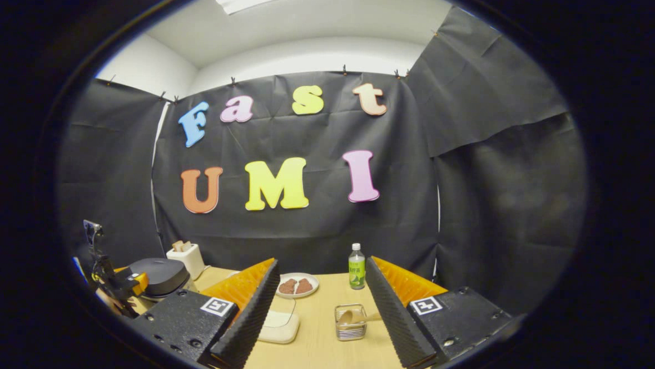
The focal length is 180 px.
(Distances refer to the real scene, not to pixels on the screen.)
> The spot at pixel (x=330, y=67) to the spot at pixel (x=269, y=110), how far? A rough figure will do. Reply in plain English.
The actual distance between the spot at pixel (x=330, y=67) and the spot at pixel (x=269, y=110) is close to 59 cm.
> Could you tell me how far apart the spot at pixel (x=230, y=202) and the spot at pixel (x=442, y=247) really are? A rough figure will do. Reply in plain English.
Measured in 3D, the distance from the spot at pixel (x=230, y=202) to the spot at pixel (x=442, y=247) is 127 cm.
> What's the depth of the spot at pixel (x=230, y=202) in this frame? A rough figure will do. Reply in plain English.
The distance between the lens and the spot at pixel (x=230, y=202) is 91 cm.
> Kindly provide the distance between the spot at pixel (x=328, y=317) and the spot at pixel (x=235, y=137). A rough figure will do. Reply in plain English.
The 3D distance between the spot at pixel (x=328, y=317) and the spot at pixel (x=235, y=137) comes to 112 cm.
